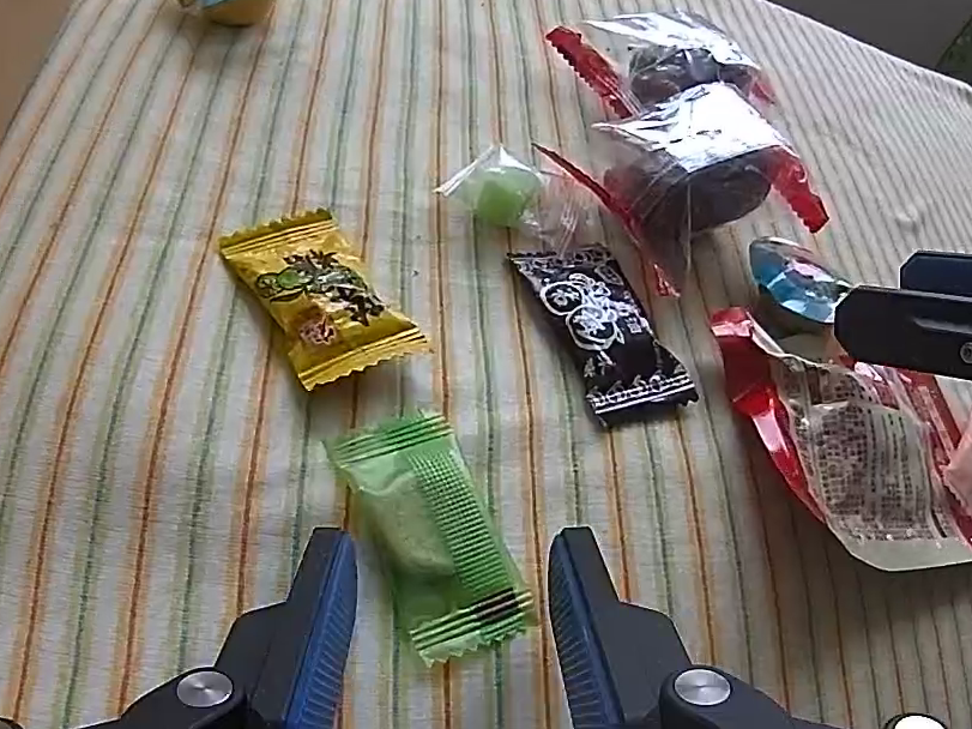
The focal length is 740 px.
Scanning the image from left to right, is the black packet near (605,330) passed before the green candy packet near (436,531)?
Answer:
no
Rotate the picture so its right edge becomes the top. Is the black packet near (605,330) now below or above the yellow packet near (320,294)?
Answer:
above
